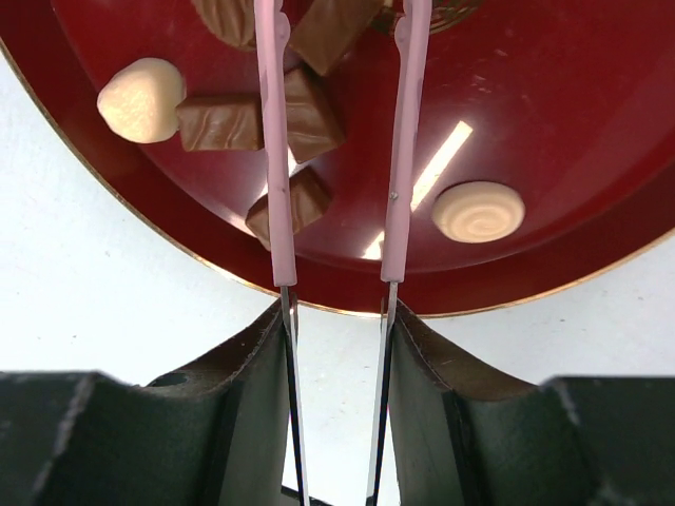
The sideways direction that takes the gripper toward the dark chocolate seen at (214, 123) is left.
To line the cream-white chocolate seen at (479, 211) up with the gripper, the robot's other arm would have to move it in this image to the left.
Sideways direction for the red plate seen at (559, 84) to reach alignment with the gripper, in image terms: left.
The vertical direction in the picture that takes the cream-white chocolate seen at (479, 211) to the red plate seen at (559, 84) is up.
